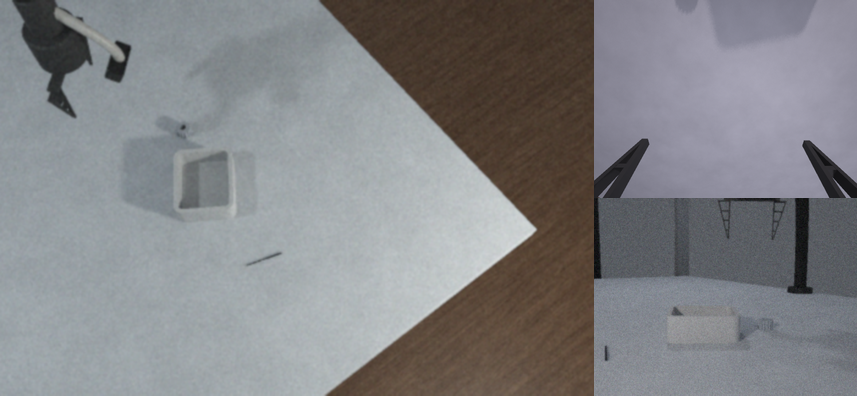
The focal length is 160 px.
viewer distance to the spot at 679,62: 239 millimetres
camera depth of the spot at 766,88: 262 millimetres
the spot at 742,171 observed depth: 370 millimetres
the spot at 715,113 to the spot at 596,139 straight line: 243 millimetres
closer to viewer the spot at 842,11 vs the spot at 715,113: the spot at 842,11
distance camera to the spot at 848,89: 264 millimetres
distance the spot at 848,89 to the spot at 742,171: 269 millimetres
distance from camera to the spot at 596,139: 316 millimetres
